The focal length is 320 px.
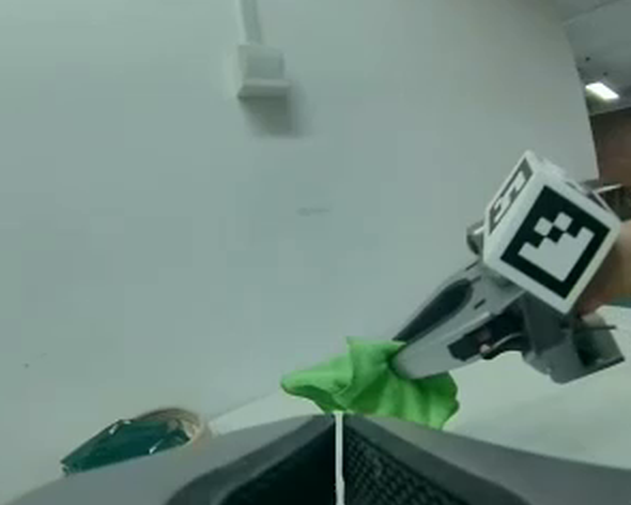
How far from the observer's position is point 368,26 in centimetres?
68.4

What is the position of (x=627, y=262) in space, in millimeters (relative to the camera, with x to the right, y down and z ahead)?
(216, 7, 168)

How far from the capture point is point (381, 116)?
695mm

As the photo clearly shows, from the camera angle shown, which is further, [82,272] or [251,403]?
[251,403]

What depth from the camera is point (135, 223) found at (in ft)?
1.539

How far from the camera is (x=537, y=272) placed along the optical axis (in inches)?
6.66

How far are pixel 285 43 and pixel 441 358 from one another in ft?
2.086

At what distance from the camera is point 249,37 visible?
1.785 feet

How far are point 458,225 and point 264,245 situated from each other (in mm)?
539

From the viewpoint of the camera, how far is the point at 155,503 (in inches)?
2.05

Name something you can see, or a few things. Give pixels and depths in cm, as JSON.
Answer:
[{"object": "cloth", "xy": [373, 379], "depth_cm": 24.3}]

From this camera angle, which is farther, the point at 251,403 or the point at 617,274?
the point at 251,403

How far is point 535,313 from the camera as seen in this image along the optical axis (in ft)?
0.597

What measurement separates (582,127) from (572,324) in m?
1.919

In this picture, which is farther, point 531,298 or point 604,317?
point 604,317

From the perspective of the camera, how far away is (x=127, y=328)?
460 millimetres

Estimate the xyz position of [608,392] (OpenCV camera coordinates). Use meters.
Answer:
(0.408, 0.199, 0.332)

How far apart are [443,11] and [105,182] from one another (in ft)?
3.419
